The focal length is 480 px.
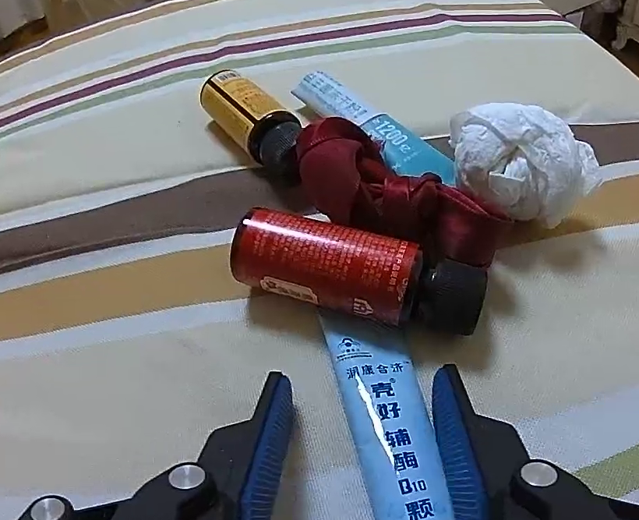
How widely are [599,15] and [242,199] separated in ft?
5.787

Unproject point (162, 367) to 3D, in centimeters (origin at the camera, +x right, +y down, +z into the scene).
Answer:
(-4.7, 3.2, 13.5)

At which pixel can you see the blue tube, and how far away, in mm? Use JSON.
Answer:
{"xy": [398, 465], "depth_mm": 102}

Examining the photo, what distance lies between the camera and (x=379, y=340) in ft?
0.434

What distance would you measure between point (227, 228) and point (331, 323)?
0.056 meters

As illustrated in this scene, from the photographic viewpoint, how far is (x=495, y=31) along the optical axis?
0.251m

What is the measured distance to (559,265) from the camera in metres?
0.143

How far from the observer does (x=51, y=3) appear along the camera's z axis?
1601mm

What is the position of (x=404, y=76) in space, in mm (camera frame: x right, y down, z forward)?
(41, -91, 223)

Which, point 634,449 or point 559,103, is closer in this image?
point 634,449

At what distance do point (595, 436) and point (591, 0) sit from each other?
1.636 m

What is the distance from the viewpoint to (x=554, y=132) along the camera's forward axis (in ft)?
0.441

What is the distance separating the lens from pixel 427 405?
0.119 m

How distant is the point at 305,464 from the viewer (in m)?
0.114

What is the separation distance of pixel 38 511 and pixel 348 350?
0.088 metres

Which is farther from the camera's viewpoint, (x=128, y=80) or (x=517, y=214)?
(x=128, y=80)

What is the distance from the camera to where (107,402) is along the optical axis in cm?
12.9
